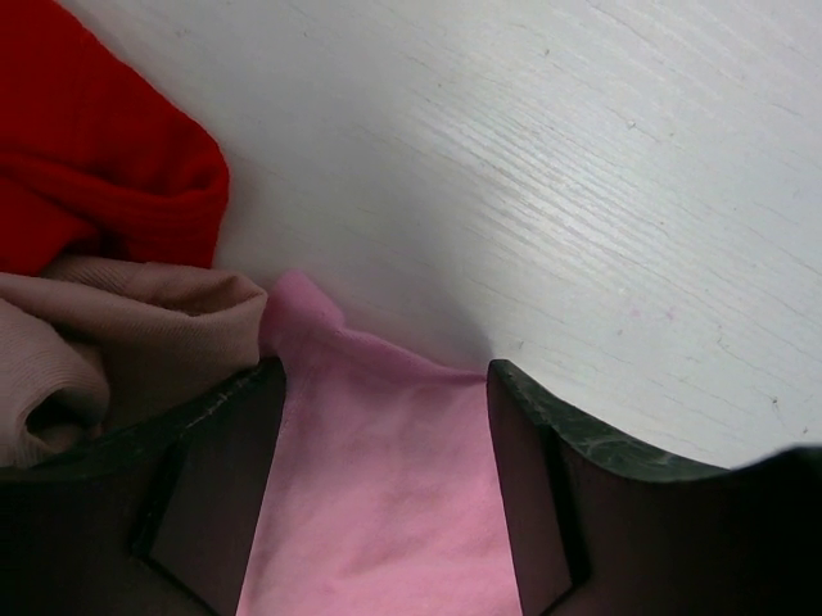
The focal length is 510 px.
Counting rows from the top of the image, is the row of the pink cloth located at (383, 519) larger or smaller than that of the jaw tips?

Larger

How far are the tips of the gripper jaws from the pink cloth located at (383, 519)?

Approximately 6.3 centimeters

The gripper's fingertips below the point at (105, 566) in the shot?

No

